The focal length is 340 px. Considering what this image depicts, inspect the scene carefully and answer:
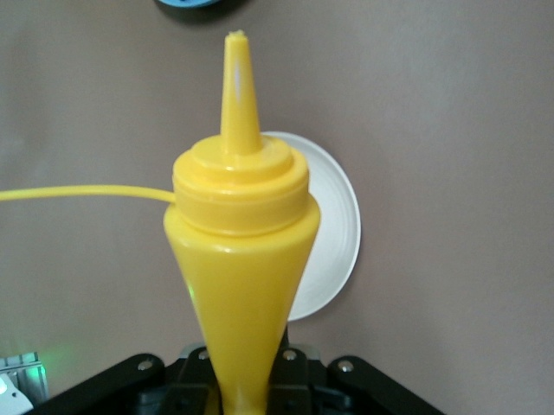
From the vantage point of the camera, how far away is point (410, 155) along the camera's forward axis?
0.322 metres

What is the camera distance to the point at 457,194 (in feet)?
1.008

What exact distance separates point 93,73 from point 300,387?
540mm

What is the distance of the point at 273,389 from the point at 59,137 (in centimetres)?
56.1

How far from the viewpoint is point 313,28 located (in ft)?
1.181

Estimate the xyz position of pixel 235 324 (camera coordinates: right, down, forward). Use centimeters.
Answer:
(-1.3, 3.3, 9.5)

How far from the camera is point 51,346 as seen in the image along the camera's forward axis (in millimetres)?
517

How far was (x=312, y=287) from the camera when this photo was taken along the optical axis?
13.59 inches

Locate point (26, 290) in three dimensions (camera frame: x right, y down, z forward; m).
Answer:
(-0.412, 0.134, 0.541)

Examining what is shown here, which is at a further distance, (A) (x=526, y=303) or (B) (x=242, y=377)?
(A) (x=526, y=303)

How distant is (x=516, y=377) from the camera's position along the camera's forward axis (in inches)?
11.39

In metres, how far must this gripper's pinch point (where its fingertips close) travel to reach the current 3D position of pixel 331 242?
0.193

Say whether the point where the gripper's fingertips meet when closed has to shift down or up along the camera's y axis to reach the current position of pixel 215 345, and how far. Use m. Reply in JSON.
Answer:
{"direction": "up", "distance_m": 0.018}

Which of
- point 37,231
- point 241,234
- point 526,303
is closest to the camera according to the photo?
point 241,234

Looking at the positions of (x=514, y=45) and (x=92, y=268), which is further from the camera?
(x=92, y=268)

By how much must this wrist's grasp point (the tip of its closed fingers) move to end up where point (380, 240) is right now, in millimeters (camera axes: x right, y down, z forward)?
(112, -28, 169)

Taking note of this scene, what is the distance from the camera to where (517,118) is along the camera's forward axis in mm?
290

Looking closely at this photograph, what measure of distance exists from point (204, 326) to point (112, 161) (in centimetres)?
44.1

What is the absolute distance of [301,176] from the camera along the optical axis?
8.4 cm

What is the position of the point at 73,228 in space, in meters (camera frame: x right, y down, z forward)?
(-0.310, 0.030, 0.499)

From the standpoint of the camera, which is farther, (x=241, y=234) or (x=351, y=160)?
(x=351, y=160)

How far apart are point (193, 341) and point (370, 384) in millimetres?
362

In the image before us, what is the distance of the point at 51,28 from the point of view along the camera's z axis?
1.706ft

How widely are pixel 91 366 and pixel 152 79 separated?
418 millimetres

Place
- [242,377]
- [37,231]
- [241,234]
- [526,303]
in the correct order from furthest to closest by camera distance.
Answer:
[37,231] > [526,303] > [242,377] > [241,234]

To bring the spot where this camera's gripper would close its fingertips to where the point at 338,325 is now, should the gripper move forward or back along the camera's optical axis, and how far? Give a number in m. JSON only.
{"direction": "forward", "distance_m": 0.185}

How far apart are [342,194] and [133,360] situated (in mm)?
260
